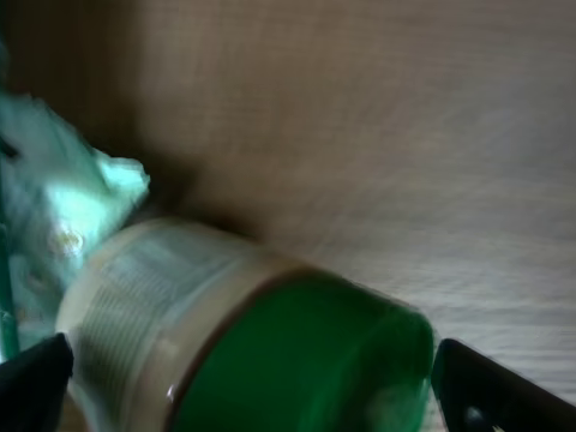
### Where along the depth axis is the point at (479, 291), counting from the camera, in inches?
Approximately 6.6 inches.

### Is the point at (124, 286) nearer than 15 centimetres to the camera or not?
Yes.

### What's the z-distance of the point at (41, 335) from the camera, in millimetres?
Approximately 126 millimetres.

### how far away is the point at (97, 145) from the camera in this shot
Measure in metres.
Approximately 0.128 metres.

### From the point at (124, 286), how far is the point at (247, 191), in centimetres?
Approximately 5.9 centimetres.

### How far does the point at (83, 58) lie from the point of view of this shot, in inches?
Approximately 4.6 inches.

